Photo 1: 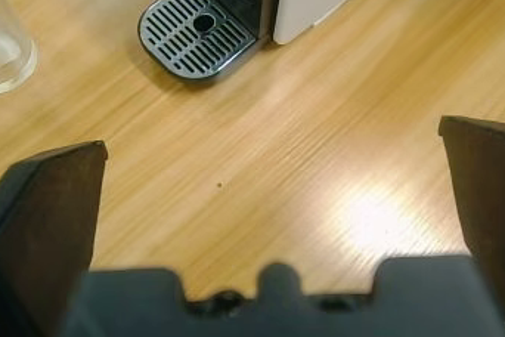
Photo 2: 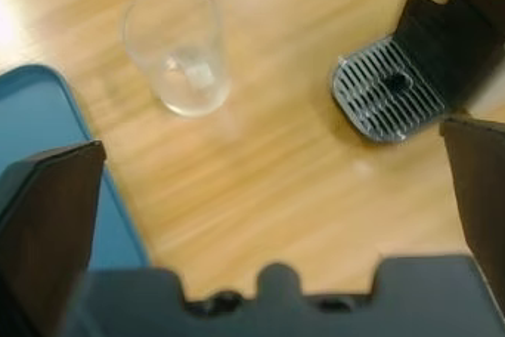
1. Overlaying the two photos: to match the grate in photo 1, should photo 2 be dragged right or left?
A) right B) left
B
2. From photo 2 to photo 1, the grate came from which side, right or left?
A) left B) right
B
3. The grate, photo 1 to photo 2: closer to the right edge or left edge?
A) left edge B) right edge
B
